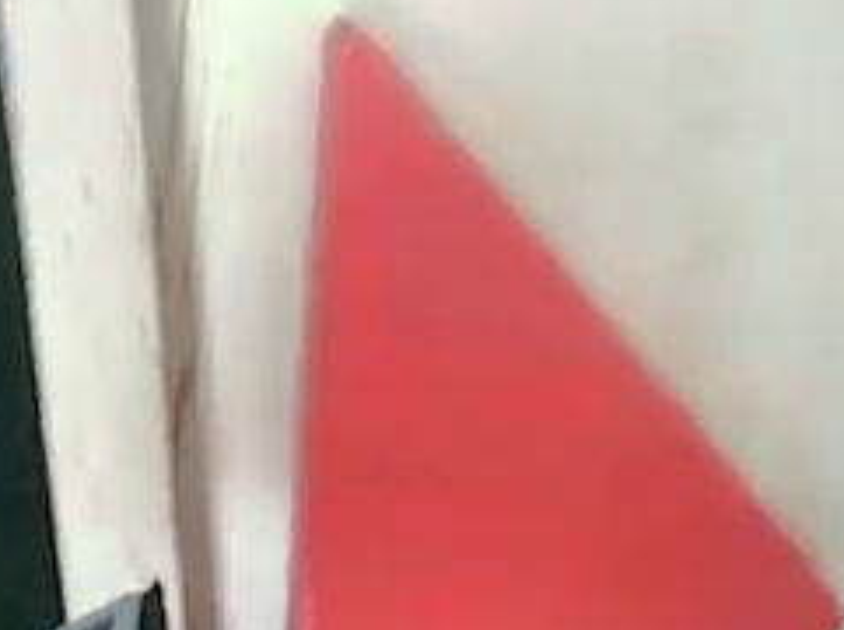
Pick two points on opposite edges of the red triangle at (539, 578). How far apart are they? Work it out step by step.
Physical size ≈ 4.6 cm
Edge pixels: (292, 562), (830, 597)
Apparent size = √((830 − 292)² + (597 − 562)²) = 539 px
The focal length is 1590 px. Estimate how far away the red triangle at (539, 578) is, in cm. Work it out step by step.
Distance = focal length × physical size / apparent size = 1590 × 4.6 / 539 = 13.6 cm
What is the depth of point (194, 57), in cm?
12.3
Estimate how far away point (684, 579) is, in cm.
13.2
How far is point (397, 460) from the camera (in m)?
0.128
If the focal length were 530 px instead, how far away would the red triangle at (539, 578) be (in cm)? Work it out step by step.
Distance = focal length × physical size / apparent size = 530 × 4.6 / 539 = 4.5 cm
